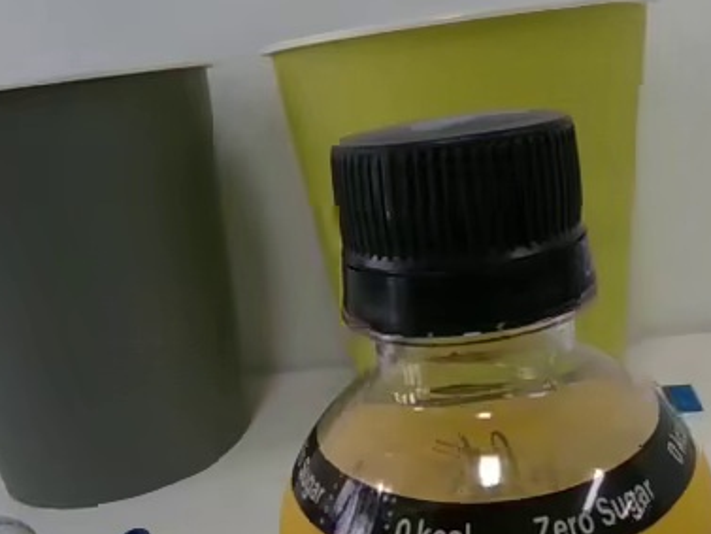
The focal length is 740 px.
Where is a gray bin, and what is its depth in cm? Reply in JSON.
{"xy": [108, 323], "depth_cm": 39.3}
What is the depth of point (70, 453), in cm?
41.0
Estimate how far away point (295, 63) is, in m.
0.350
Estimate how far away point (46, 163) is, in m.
0.354
